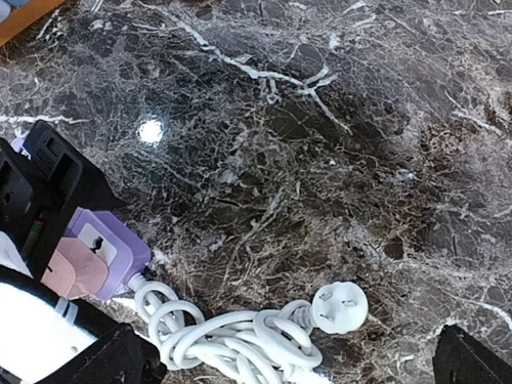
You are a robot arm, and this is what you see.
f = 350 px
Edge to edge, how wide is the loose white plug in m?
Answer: 0.035
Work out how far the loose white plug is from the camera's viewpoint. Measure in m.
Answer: 0.199
